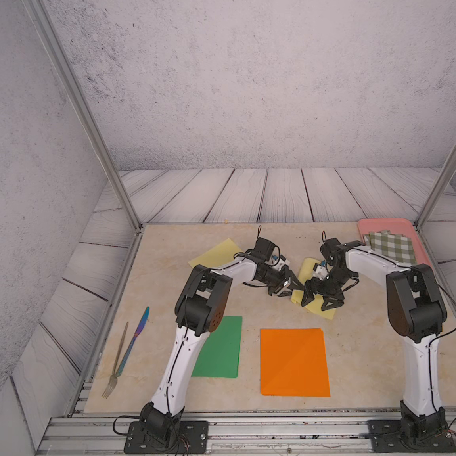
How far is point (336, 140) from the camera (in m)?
0.999
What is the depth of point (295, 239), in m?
1.193
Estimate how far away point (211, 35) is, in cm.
77.6
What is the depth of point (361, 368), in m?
0.862
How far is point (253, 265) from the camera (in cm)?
81.8
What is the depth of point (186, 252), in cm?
114.8
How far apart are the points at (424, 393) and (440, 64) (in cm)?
84.8
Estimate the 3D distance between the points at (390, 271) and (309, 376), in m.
0.412
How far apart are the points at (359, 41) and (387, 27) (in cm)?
7.0
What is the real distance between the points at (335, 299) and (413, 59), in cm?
70.6
